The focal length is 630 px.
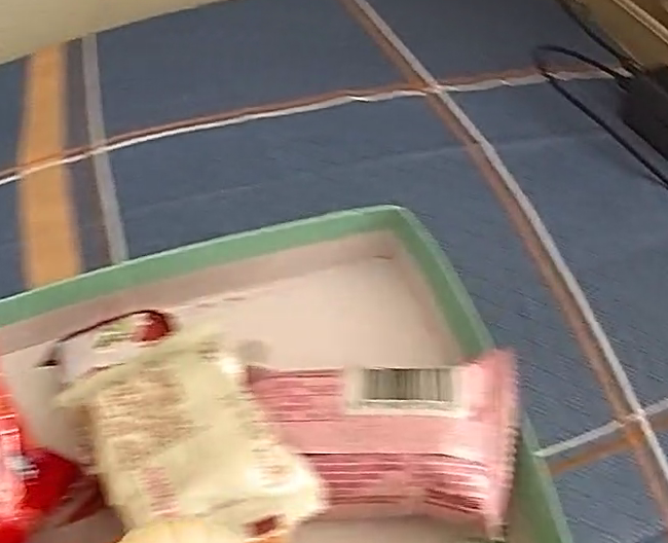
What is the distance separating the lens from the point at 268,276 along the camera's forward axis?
0.275 m

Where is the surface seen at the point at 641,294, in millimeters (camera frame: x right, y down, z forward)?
(152, 2, 287)

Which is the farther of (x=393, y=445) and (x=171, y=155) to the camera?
(x=171, y=155)

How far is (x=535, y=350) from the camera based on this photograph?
0.861 ft

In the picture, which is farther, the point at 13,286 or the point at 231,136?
the point at 231,136

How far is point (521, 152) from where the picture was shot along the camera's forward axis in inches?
13.53

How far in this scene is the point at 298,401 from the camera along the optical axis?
202 millimetres

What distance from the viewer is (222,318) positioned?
265 mm

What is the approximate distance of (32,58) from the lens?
426 mm

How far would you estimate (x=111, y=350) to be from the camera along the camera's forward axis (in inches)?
8.82

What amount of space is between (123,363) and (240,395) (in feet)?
0.162

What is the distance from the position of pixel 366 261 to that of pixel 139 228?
0.109m

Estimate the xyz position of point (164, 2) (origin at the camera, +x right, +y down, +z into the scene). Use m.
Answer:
(-0.119, -0.222, 0.465)

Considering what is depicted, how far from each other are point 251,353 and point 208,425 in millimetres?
73

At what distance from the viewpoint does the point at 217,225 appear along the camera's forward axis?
298 millimetres

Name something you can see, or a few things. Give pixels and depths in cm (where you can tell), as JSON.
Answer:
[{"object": "cable", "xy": [619, 135]}, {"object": "pink bar", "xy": [399, 438], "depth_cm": 19.1}]

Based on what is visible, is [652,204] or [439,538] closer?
[439,538]

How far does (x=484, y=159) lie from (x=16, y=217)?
0.820ft
